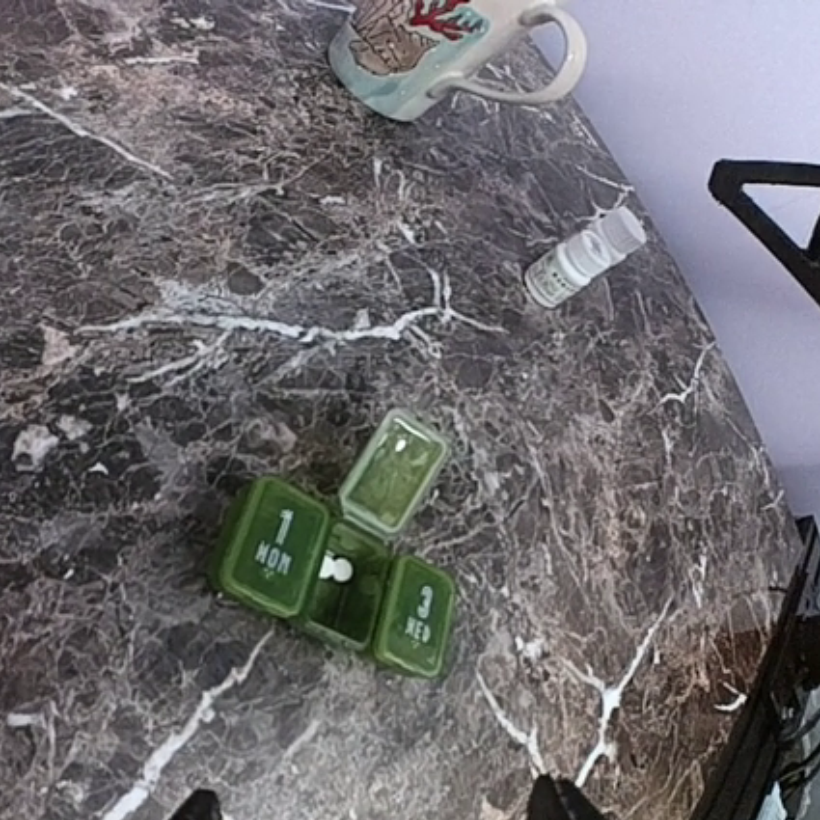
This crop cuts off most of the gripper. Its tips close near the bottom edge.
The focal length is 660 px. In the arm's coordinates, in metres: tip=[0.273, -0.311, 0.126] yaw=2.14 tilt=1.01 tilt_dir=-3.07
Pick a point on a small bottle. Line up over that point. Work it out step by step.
Small bottle: pixel (614, 236)
Where the gripper would land: (150, 776)
Error right in the picture ≈ 0.230 m
Error up in the picture ≈ 0.294 m
Picture right, in the arm's axes = (cos(yaw), sin(yaw)) = (cos(2.14), sin(2.14)) = (-0.539, 0.842)
Picture up, in the arm's axes = (-sin(yaw), cos(yaw)) = (-0.842, -0.539)
Move = error right · picture right + error up · picture up = 0.230 · (-0.539, 0.842) + 0.294 · (-0.842, -0.539) = (-0.372, 0.035) m
New position = tip + move = (0.273, -0.311) + (-0.372, 0.035) = (-0.099, -0.276) m
Distance to move = √((-0.372)² + 0.035²) = 0.374 m
Already lined up (within 0.02 m)? 0.374 ≥ 0.02, so no
